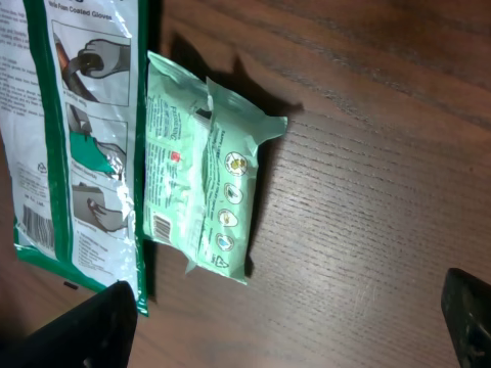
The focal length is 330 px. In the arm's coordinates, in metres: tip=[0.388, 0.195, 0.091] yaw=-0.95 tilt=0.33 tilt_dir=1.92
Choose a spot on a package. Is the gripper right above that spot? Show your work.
Package: pixel (69, 92)
Spot straight below the gripper: (338, 187)
Gap right in the image ≈ -0.164 m
Gap up in the image ≈ 0.049 m
Image right, in the arm's axes = (cos(yaw), sin(yaw)) = (cos(-0.95), sin(-0.95)) = (0.582, -0.813)
Image up, in the arm's axes = (-sin(yaw), cos(yaw)) = (0.813, 0.582)
Move = gap right × image right + gap up × image up = -0.164 × (0.582, -0.813) + 0.049 × (0.813, 0.582) = (-0.056, 0.162) m
Target = tip + move = (0.388, 0.195) + (-0.056, 0.162) = (0.332, 0.357) m
Length of the move = √((-0.056)² + 0.162²) = 0.171 m
Lined up (within 0.02 m)? 0.171 ≥ 0.02, so no
